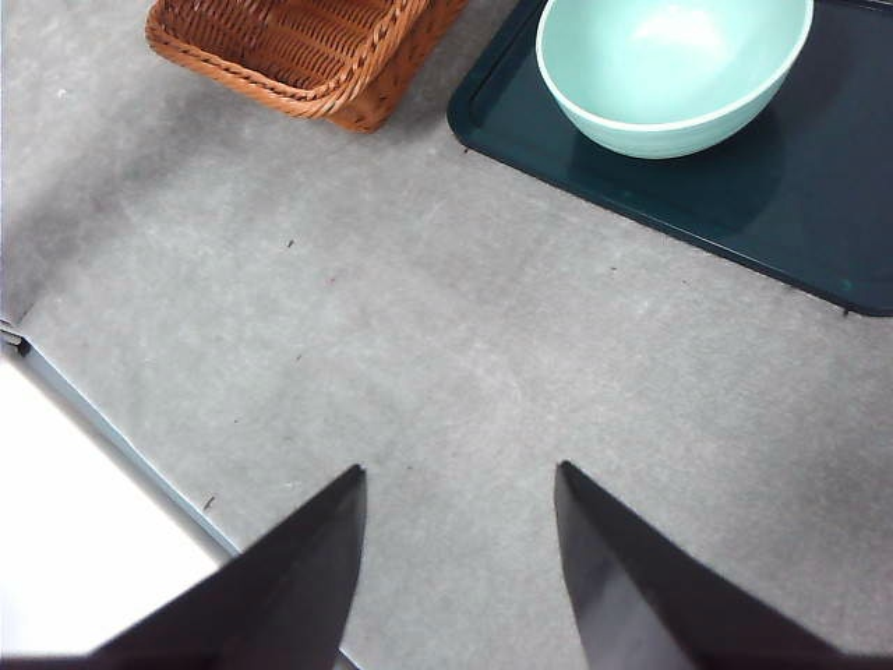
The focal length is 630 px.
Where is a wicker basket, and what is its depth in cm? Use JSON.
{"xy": [293, 48], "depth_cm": 43.7}
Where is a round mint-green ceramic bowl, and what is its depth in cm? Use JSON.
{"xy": [659, 77], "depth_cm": 34.0}
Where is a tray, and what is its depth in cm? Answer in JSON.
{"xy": [791, 198], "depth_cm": 30.0}
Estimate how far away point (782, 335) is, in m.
0.283
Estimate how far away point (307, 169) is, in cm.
40.5
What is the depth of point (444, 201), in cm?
36.5
